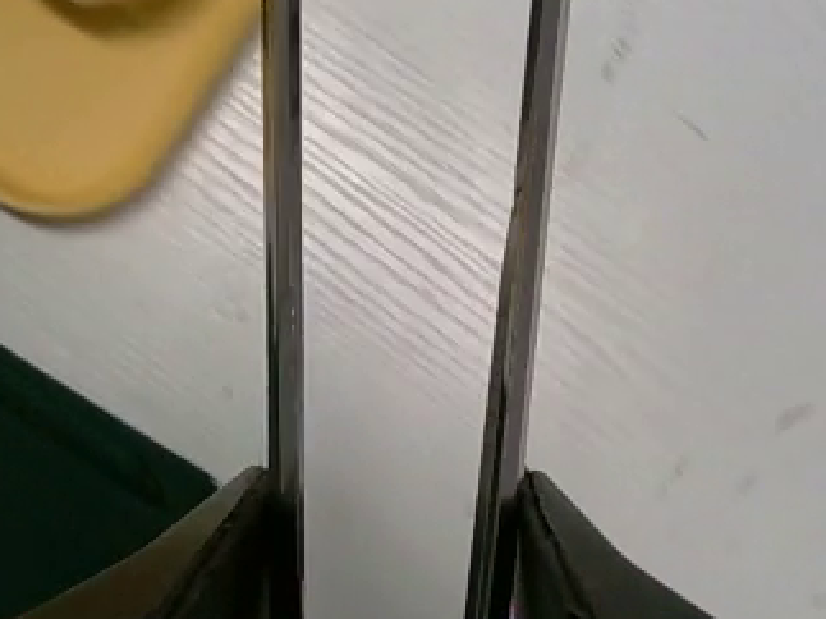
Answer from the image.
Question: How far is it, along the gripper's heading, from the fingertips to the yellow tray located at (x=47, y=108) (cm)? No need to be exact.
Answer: 17 cm.

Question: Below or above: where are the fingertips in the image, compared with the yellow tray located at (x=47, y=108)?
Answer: Below.

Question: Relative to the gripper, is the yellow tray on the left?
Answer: Yes.

